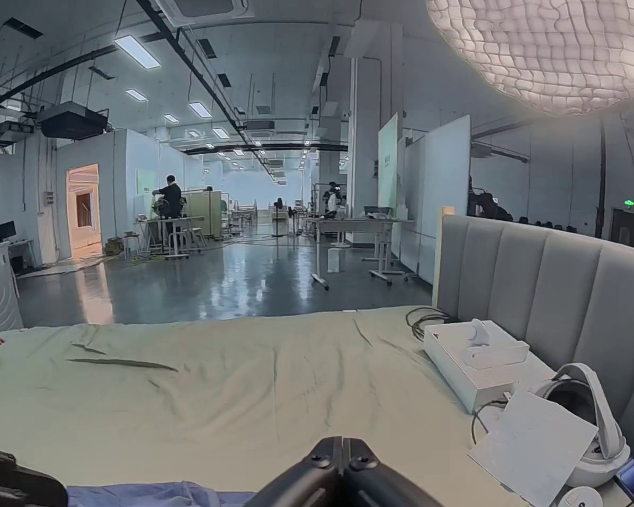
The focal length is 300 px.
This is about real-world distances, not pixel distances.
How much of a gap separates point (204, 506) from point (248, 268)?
4.09 meters

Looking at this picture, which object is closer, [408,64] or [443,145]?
[443,145]

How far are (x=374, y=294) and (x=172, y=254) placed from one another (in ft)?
13.61

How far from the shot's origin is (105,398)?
0.51 m

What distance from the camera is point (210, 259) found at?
5.05 m

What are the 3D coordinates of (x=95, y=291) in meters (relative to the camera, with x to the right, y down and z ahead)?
(-3.057, 0.358, 3.453)

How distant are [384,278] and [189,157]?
5.81m

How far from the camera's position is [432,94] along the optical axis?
6005 mm

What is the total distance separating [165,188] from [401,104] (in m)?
5.14

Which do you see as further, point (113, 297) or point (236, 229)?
point (236, 229)

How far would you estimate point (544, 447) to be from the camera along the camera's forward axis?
0.29 metres

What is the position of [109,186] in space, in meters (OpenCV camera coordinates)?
(-4.822, -1.789, 6.010)

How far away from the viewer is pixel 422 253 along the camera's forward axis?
350.3 cm

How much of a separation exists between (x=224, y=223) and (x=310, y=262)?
9.570 feet

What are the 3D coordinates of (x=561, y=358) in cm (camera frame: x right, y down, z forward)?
(53.0, 20.3, 48.1)

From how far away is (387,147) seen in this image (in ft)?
13.67

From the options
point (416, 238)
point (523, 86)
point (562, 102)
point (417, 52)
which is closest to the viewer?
point (562, 102)

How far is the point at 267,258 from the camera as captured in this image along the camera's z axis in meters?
4.96

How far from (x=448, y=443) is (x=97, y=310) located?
3.50 metres

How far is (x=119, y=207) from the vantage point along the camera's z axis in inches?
239.33

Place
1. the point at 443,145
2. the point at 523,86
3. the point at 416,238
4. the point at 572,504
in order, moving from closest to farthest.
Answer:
the point at 572,504 < the point at 523,86 < the point at 443,145 < the point at 416,238

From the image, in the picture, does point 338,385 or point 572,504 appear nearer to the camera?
point 572,504

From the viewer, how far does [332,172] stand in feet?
22.90
